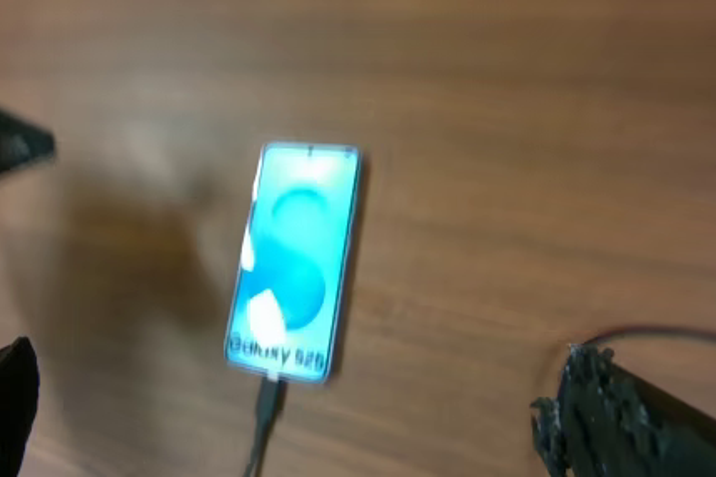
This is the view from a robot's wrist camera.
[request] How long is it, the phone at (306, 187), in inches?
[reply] 5.7 in.
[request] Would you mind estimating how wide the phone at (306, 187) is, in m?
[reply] 0.067 m.
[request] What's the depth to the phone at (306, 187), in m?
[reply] 0.347 m.
